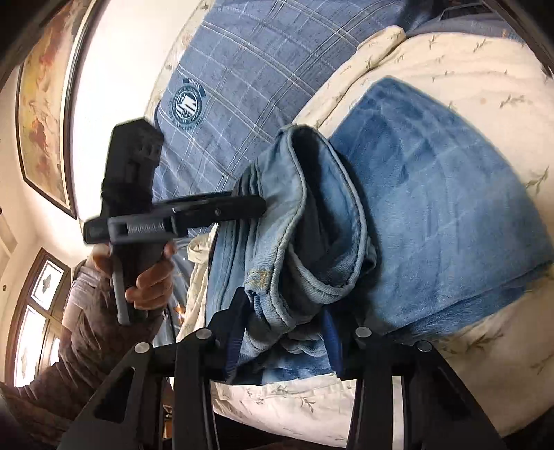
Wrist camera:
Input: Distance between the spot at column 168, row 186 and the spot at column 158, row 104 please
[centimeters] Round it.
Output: About 30 cm apart.
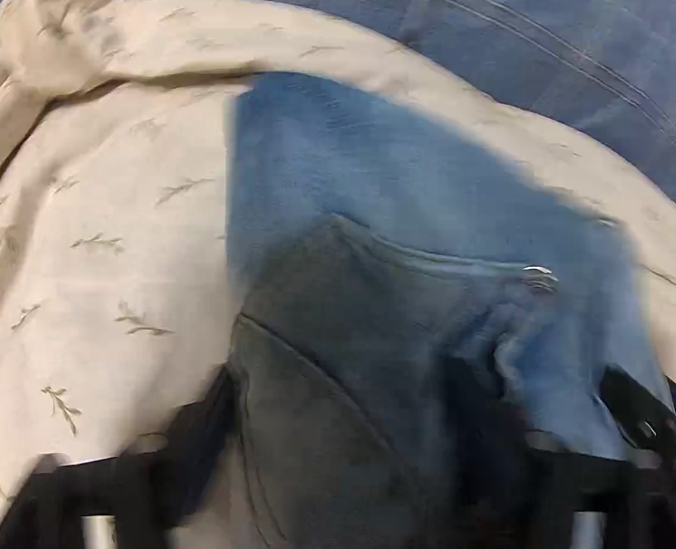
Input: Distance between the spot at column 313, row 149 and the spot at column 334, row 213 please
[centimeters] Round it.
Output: About 3 cm apart.
